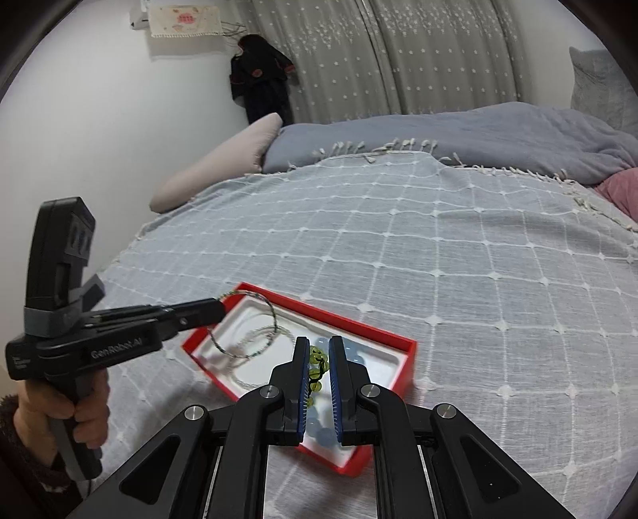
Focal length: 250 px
Depth ordering question: the spot at pixel x=133, y=137 in front of the spot at pixel x=203, y=419 relative to the camera?
no
Depth ordering question: the spot at pixel x=115, y=235 in front of the spot at pixel x=365, y=360 relative to the camera?
no
Depth ordering question: the spot at pixel x=158, y=166 in front of the spot at pixel x=280, y=463 relative to the camera?
no
What depth would a depth sensor at the camera report for the spot at pixel x=249, y=96? Give it in cm. Reply in plain English.
Close to 176.4 cm.
